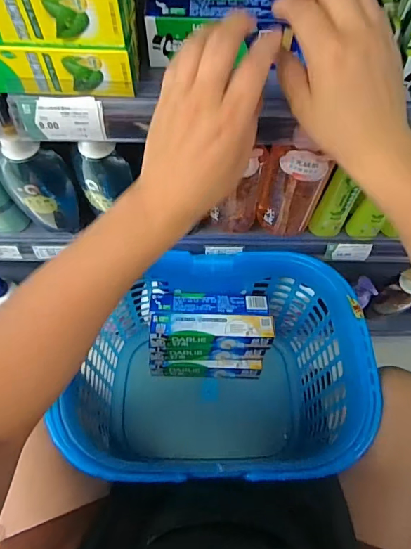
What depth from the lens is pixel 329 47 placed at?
0.258 metres

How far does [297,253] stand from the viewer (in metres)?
0.615

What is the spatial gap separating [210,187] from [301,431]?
0.544 m

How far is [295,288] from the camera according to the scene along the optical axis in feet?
2.153

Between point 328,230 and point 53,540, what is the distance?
53.4cm

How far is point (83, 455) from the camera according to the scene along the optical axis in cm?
46.5

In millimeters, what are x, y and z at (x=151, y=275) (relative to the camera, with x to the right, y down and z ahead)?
(-87, 1, 646)

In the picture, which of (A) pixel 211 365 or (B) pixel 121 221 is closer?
(B) pixel 121 221

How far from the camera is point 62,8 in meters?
0.298

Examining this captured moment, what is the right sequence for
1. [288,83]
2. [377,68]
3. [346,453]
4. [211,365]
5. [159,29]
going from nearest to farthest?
[377,68]
[288,83]
[159,29]
[346,453]
[211,365]

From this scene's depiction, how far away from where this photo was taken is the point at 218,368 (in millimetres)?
719

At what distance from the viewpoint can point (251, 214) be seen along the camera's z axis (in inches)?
23.47

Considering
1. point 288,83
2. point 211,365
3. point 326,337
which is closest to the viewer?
point 288,83

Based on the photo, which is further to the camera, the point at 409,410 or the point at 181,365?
the point at 181,365

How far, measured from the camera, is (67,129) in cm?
37.6

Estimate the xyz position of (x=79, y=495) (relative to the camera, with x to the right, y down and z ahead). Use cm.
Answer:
(-15.4, 26.8, 49.7)

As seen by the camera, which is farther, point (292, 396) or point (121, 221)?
point (292, 396)

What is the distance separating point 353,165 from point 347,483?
0.384 m

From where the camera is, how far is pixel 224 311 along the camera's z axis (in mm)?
670

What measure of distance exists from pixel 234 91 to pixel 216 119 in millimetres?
21

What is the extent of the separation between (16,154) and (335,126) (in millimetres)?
359

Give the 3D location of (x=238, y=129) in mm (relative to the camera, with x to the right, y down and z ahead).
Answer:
(23, -99, 271)

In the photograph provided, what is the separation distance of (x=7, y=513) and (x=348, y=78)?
0.562 meters
